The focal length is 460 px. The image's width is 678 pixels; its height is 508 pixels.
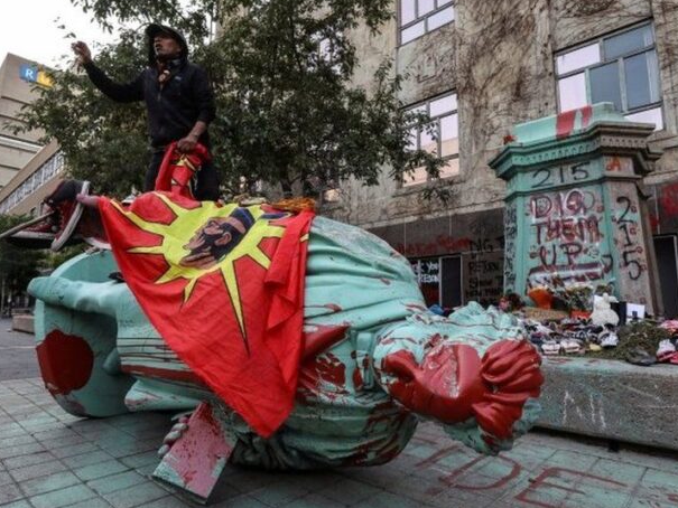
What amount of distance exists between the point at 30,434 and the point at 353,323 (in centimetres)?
278

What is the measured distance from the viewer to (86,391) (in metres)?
3.46

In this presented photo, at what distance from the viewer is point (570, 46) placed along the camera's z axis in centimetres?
924

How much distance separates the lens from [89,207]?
2562 millimetres

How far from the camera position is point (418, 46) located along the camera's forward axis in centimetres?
1183

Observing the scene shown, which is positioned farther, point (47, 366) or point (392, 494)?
point (47, 366)

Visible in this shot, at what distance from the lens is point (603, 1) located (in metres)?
8.85

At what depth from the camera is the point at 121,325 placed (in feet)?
8.46

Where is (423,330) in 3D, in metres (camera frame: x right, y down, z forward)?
(0.32, 0.29, 1.71)

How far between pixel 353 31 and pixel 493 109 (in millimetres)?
5239

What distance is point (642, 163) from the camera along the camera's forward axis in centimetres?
536

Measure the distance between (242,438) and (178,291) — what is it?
80cm

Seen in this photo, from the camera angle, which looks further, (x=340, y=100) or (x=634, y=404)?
(x=340, y=100)

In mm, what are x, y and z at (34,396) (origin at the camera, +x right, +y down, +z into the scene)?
(-2901, 1362, 4480)

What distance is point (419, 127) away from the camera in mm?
8704

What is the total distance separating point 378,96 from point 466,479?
7224 mm

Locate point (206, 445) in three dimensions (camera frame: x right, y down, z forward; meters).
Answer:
(-0.61, 0.88, 2.13)

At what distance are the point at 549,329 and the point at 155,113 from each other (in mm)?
3936

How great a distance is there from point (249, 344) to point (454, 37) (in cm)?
1135

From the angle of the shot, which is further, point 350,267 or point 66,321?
point 66,321

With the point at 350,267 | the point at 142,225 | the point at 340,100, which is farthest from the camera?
the point at 340,100

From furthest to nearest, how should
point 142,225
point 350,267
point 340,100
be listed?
point 340,100, point 142,225, point 350,267

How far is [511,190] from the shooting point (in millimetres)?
6176
